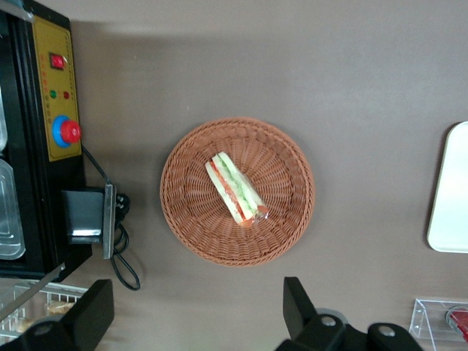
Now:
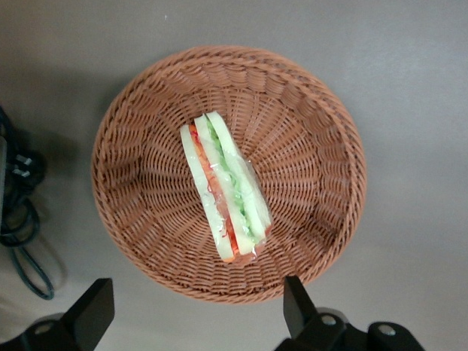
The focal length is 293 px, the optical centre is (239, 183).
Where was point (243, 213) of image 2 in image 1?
[245, 199]
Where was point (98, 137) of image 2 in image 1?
[162, 177]
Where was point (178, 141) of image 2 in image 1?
[205, 172]
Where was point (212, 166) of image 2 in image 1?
[225, 179]
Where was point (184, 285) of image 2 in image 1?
[222, 258]
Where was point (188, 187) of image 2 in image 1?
[214, 197]
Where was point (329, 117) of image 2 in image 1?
[282, 143]
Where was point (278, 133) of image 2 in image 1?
[259, 157]
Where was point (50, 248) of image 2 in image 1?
[135, 255]
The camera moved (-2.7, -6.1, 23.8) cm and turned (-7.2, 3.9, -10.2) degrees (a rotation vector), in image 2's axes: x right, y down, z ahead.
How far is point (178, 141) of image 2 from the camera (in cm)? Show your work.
Match in image 1: (205, 172)
Lens distortion: small
Without the rotation = (205, 172) rotated by (7.2, -3.9, 10.2) degrees = (190, 127)
Parallax in y = 127 − 141 = -14 px
Pixels from centre = 127 − 183 = -56 px
Depth = (focal length × move down − pixels from centre × move ahead) / parallax = (293 × (-6.1) − (-56) × 23.8) / (-14) = (-1787.3 − (-1332.8)) / (-14) = -454.5 / (-14) = 32.5 cm
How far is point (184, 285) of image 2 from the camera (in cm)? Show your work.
Match in image 1: (222, 258)
Lens distortion: small
Without the rotation = (222, 258) rotated by (7.2, -3.9, 10.2) degrees = (193, 215)
Parallax in y = 215 − 285 = -70 px
Pixels from centre = 215 − 183 = 32 px
Depth = (focal length × move down − pixels from centre × move ahead) / parallax = (293 × (-6.1) − 32 × 23.8) / (-70) = (-1787.3 − 761.6) / (-70) = -2548.9 / (-70) = 36.4 cm
